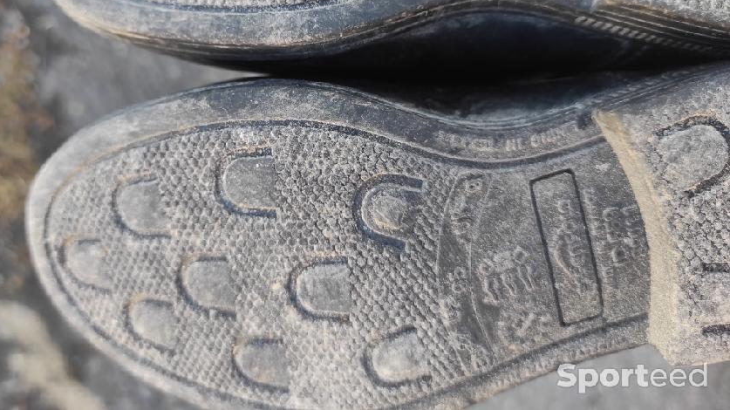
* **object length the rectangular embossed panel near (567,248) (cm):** 4.8
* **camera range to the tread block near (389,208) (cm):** 37.0
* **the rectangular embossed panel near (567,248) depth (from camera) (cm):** 37.4
